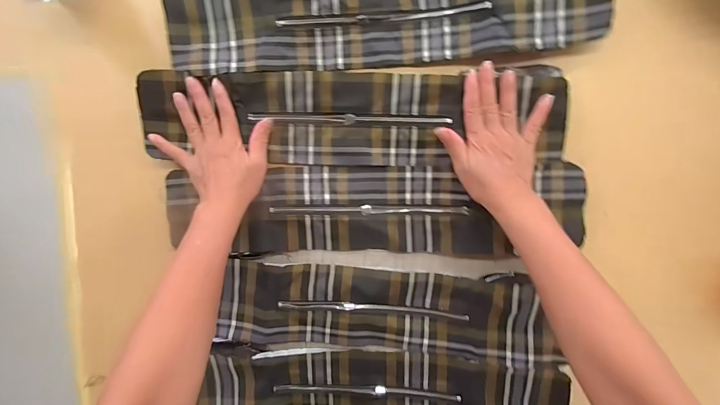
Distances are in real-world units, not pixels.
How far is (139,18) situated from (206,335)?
16.88 inches

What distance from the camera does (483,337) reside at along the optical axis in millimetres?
470

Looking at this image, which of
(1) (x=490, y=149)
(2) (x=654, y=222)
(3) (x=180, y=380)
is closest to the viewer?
(3) (x=180, y=380)

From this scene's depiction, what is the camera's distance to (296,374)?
491 mm

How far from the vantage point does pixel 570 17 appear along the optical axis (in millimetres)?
411

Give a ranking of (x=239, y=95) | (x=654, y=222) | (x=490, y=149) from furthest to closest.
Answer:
(x=654, y=222), (x=239, y=95), (x=490, y=149)

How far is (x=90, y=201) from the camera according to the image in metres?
0.512

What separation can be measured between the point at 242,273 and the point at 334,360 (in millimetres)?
180

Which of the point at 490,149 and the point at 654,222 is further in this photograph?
the point at 654,222

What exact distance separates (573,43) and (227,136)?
1.454ft

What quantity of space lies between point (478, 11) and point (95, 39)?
0.512 m

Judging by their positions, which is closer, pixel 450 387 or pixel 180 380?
pixel 180 380

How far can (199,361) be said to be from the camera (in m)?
0.340

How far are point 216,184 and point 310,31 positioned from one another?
0.227m

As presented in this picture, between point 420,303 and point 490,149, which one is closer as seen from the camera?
point 490,149

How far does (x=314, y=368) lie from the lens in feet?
1.617

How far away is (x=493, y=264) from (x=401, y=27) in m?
0.335

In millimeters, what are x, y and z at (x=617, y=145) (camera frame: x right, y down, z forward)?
(402, -88, 539)

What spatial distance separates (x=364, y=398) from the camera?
496mm

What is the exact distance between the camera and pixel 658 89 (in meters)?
0.491

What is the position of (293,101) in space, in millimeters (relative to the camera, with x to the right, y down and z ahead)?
(-88, -133, 453)

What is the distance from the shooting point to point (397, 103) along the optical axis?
0.446 metres

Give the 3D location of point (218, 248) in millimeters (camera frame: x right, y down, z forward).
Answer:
(-158, 51, 383)
